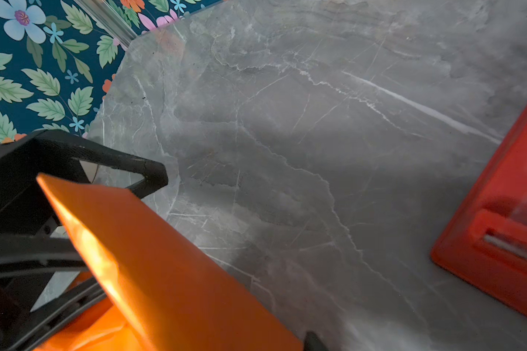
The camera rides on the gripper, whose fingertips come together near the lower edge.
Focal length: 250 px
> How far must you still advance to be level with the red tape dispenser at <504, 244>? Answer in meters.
0.024 m or so.
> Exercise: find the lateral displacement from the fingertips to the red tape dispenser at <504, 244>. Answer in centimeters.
It's 11.4 cm right.
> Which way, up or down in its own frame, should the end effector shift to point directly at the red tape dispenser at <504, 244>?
The gripper should go up.
